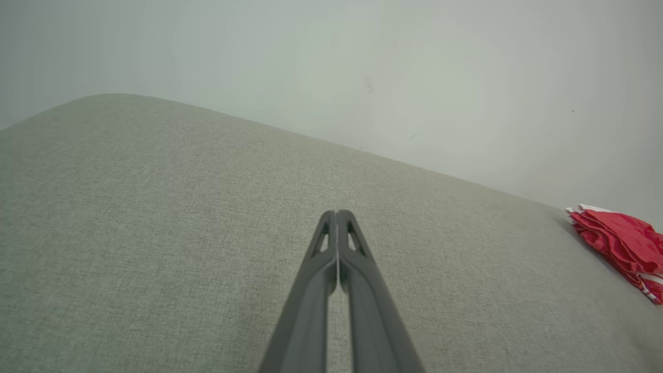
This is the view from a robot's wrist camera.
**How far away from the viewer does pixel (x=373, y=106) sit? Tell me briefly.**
Looking through the camera, pixel (x=373, y=106) is about 60.4cm away.

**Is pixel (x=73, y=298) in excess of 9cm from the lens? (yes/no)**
Yes

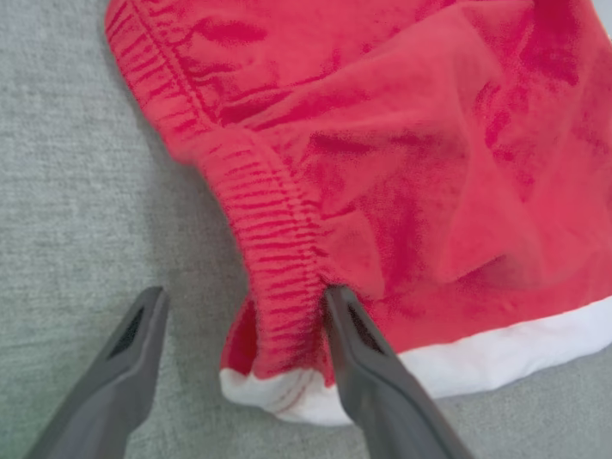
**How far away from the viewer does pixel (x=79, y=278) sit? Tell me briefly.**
Looking through the camera, pixel (x=79, y=278) is about 9.1cm away.

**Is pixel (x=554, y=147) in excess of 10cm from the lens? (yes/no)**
Yes

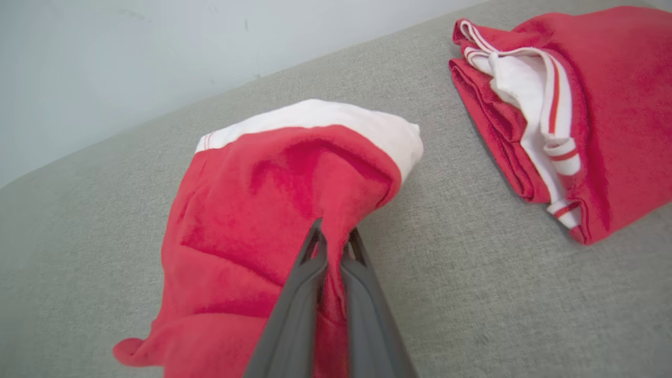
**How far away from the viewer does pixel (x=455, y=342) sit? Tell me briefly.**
Looking through the camera, pixel (x=455, y=342) is about 12.7cm away.

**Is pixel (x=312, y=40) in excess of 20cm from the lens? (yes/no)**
Yes

